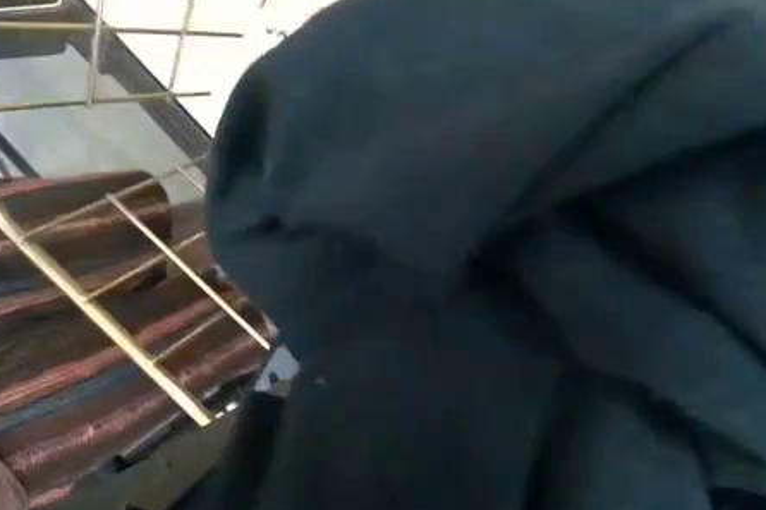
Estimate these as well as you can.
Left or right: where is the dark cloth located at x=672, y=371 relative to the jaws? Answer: Going by the photo, right.
